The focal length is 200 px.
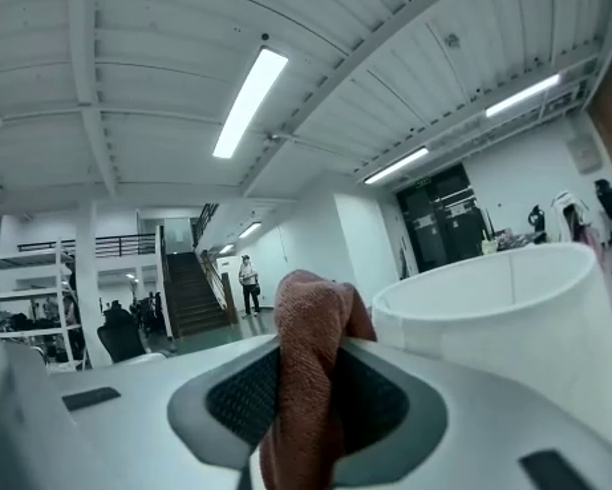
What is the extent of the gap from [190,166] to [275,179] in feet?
4.652

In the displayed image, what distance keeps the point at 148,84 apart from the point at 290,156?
199.0 centimetres

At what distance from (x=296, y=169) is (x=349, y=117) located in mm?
1255

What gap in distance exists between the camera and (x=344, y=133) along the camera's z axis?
2.549 metres

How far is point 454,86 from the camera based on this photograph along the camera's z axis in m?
1.754

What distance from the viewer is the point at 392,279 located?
3787 mm

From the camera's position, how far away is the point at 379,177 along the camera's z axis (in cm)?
310.4

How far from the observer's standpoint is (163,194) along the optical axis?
2.615m

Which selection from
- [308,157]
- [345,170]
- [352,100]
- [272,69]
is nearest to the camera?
[272,69]

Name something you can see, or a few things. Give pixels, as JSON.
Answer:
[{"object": "shade", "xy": [506, 316]}, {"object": "cloth", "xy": [307, 409]}]

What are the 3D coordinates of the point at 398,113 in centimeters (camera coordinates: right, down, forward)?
(124.9, -176.3, 225.1)

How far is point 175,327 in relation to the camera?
12.511 ft

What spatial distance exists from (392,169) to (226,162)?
2.524 m

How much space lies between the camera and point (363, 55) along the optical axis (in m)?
1.267

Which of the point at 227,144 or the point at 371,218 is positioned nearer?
the point at 227,144

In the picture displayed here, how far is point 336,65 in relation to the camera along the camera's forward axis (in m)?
1.477

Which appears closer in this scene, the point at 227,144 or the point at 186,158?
the point at 227,144

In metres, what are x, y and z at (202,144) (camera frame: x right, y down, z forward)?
(-1.260, -1.217, 2.118)
